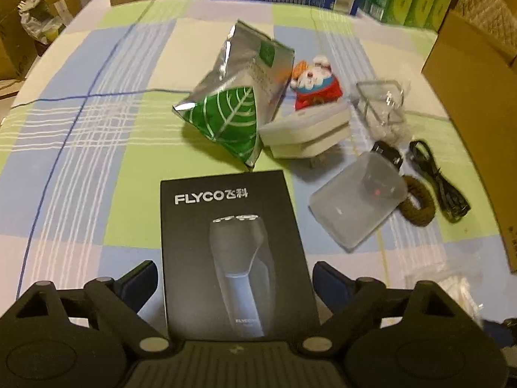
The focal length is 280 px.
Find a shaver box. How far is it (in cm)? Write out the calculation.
Location: (236, 276)
Endpoints: (162, 266), (303, 252)
Span in the image = √((303 - 162)² + (266 - 252)²) = 142 px
Physical span ≈ 7.3 cm
Distance = focal length · physical span / span in the image = 280 · 7.3 / 142 = 14.4 cm
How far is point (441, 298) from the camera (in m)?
0.071
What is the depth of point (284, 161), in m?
0.243
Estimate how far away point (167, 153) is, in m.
0.240
